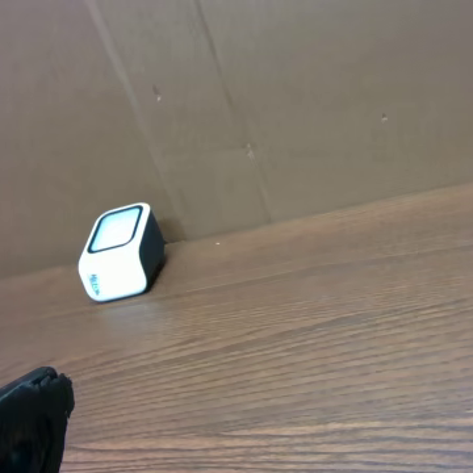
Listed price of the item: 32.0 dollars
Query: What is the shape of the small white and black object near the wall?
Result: boxy with rounded corners
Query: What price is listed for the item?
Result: 32.0 dollars
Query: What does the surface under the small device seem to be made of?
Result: It seems to be made of wood, or something with a wood-grain finish.
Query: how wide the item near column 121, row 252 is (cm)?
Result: 12.2
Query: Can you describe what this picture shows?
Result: A small white and black boxy object sits on a brown wood-grain surface against a plain brown panel, with part of a black gripper at the lower left.
